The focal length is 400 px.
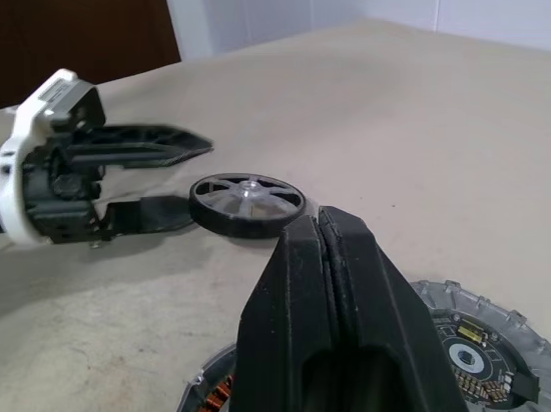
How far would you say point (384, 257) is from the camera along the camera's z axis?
7.4 centimetres

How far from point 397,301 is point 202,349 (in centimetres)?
17.2

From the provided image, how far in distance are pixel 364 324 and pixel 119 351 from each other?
0.20m

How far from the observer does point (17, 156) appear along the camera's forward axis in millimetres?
213

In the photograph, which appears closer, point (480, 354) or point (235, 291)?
point (480, 354)

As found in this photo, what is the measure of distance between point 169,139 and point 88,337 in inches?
4.94

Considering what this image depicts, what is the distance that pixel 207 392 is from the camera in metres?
0.16

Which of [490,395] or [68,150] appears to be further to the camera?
[68,150]

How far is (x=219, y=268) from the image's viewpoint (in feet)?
0.85

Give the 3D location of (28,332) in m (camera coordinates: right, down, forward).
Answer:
(-0.149, 0.076, 0.240)

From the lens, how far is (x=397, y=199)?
0.976ft

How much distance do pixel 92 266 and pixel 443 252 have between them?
23.5 cm

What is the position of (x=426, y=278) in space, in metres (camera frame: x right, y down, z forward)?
(0.089, 0.043, 0.233)

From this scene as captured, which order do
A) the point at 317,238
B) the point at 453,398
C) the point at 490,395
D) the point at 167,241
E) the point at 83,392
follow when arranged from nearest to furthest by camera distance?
the point at 453,398, the point at 317,238, the point at 490,395, the point at 83,392, the point at 167,241

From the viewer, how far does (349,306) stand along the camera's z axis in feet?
0.21

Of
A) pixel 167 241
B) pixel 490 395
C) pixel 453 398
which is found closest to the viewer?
pixel 453 398

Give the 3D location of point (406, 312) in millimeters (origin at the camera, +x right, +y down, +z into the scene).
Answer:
(21, 17, 63)

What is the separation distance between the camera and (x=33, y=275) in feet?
0.91

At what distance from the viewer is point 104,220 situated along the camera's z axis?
0.881 feet

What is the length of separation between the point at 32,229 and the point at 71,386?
88mm

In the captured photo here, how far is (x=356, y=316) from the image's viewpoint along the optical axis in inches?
2.38

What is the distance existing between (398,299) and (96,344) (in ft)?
0.70

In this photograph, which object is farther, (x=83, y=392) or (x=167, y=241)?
(x=167, y=241)
